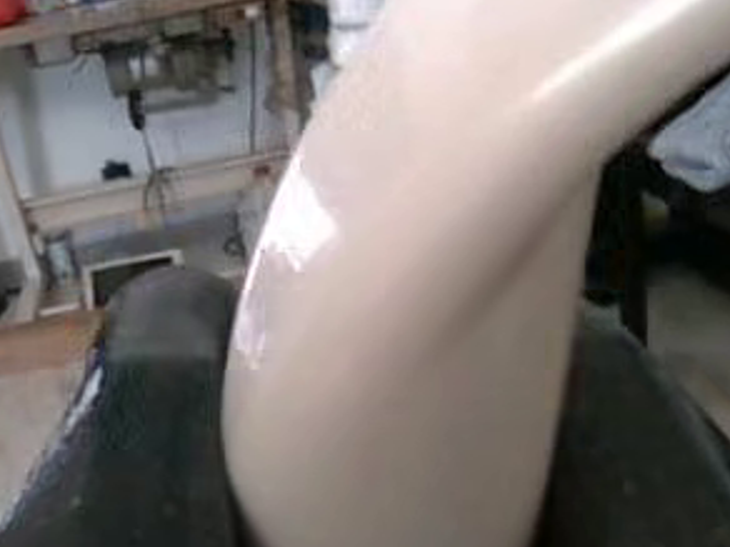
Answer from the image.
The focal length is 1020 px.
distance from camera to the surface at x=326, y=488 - 5.9 cm
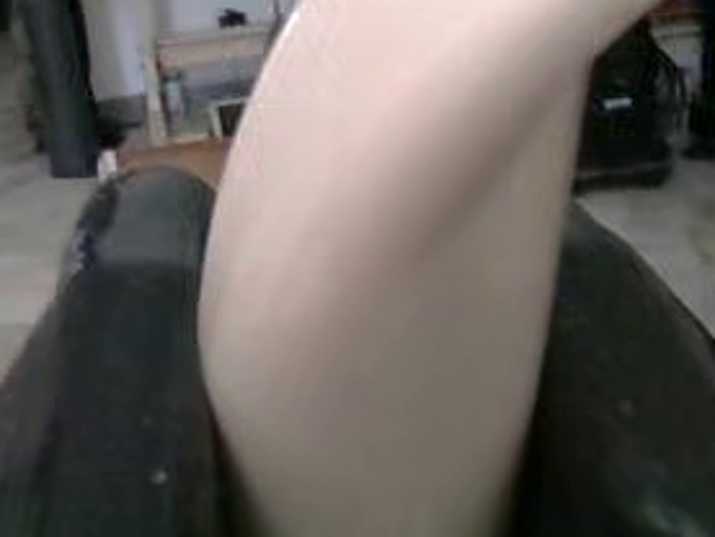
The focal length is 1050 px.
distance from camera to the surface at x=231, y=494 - 6.5 cm
